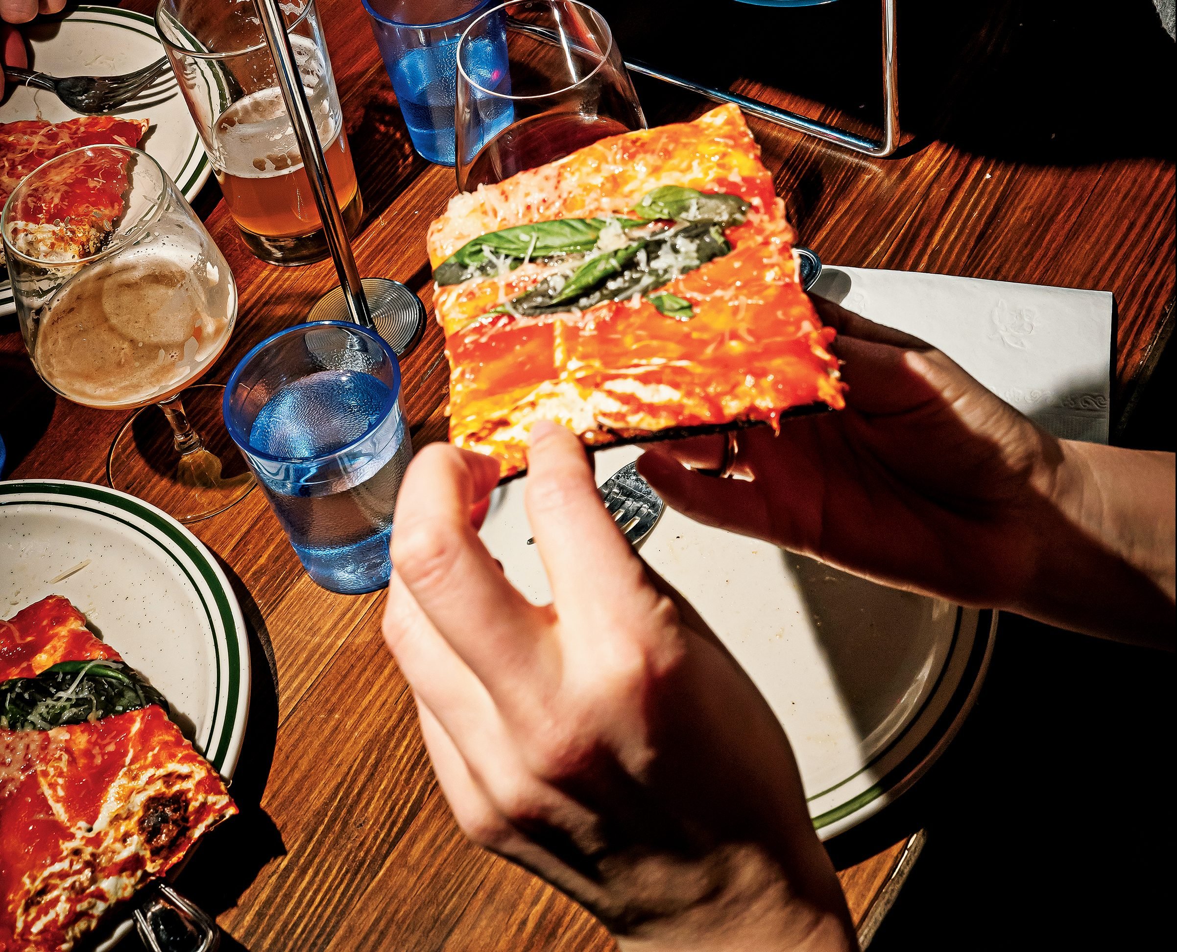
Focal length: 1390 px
**Question:** Which is at less depth: the white paper napkin or the spot at pixel 363,91?
**Answer:** Between the white paper napkin and the spot at pixel 363,91, the lens is nearest to the white paper napkin.

**Question:** Which is at less depth: the spot at pixel 565,260 or the metal utensil at 630,503?
**Answer:** Between the spot at pixel 565,260 and the metal utensil at 630,503, the lens is nearest to the spot at pixel 565,260.

**Question:** Which is at less depth: the spot at pixel 284,418 or the spot at pixel 789,145?
**Answer:** Between the spot at pixel 284,418 and the spot at pixel 789,145, the lens is nearest to the spot at pixel 284,418.

**Question:** What distance is the blue plastic cup at 326,444 from the camera at?
**Answer:** From where the picture was taken, the blue plastic cup at 326,444 is about 574 millimeters away.

**Question:** depth from camera for the dinner plate at 806,647
**Answer:** From where the picture was taken, the dinner plate at 806,647 is about 560 millimeters away.

**Question:** Taking depth into account, what's the distance between the white paper napkin at 1002,337 and the blue plastic cup at 326,444?
**Answer:** A straight line from the white paper napkin at 1002,337 to the blue plastic cup at 326,444 would be 301 millimeters long.

